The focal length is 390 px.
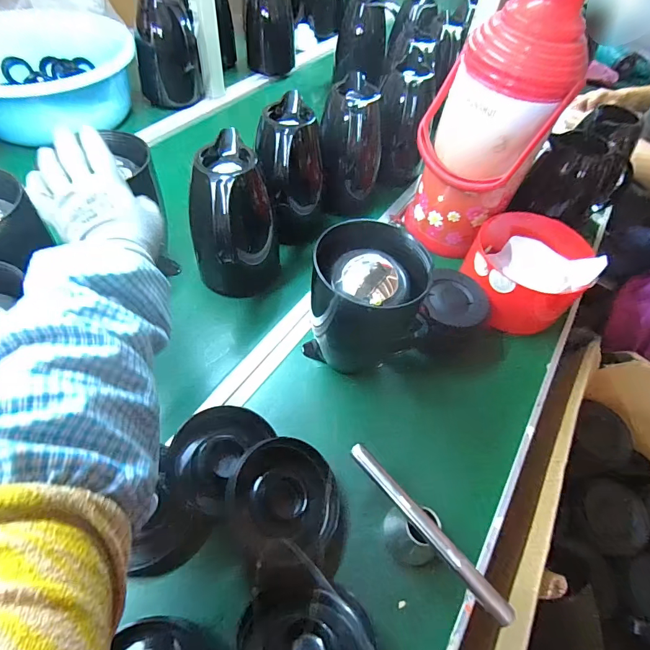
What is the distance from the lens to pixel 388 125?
2.552 feet

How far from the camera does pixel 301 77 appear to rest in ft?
3.583

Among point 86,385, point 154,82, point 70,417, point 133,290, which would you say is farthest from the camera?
point 154,82

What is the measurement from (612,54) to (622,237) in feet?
2.260

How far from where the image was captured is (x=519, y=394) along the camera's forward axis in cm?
55.8

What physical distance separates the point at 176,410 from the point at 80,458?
0.988 ft

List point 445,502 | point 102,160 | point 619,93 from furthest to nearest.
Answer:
point 619,93 > point 445,502 > point 102,160

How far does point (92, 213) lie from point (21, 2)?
150.2 cm

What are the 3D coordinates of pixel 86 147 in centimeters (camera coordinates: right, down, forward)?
(-24.0, -17.9, 39.5)

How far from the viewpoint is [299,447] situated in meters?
0.450

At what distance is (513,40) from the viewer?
48.3cm

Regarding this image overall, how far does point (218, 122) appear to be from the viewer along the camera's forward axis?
3.074 ft

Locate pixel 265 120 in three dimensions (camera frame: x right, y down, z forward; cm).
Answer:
(-8.4, -29.2, 56.1)

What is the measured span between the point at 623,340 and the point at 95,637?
1243 mm

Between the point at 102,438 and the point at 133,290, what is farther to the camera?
the point at 133,290

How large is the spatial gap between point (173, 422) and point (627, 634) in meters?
0.816

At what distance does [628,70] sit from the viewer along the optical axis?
1.260 m

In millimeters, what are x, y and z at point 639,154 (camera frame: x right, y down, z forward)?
(695, -376, 868)

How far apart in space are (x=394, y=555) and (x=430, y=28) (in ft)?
3.399

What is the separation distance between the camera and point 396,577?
1.359ft

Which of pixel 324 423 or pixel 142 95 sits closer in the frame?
pixel 324 423

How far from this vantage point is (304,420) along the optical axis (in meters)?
0.508
